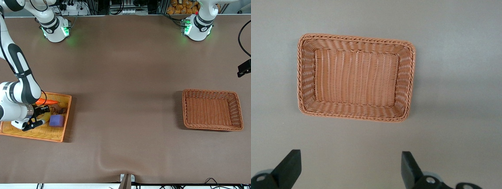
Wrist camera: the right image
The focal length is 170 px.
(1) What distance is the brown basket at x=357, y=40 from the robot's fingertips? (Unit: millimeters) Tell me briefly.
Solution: Right now, the brown basket at x=357, y=40 is 395 millimeters from the gripper tips.
